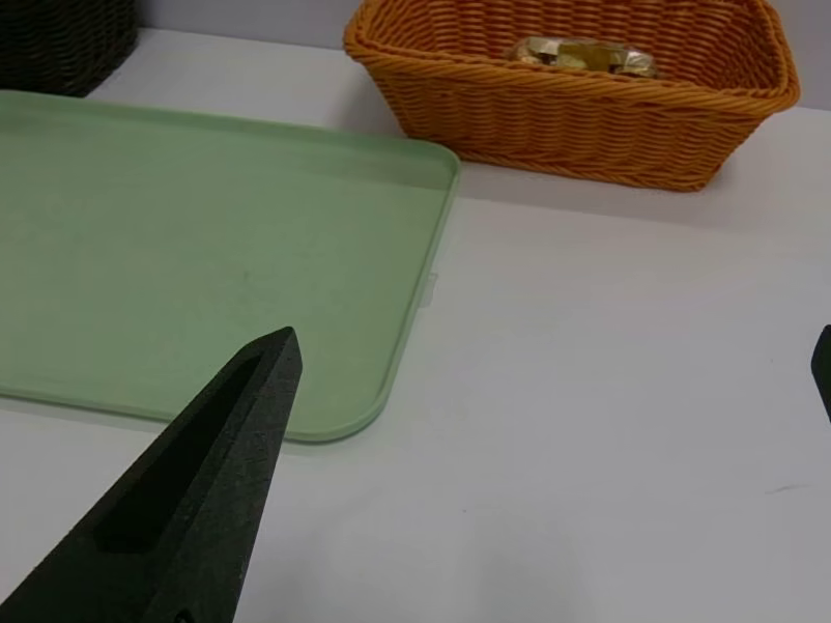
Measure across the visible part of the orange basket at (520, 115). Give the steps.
Actual size ≈ 26.5 cm
Edge pixels: (383, 95), (798, 95)
Size in the image = 798 − 383 = 415 px
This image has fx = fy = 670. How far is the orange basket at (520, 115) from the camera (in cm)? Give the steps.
Distance from the camera = focal length × actual size / size in the image = 670 × 26.5 / 415 = 42.8 cm
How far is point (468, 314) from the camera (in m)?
0.39
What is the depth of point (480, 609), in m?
0.27
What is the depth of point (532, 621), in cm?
26.9
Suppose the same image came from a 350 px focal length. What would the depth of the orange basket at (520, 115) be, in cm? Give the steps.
Distance from the camera = focal length × actual size / size in the image = 350 × 26.5 / 415 = 22.3 cm
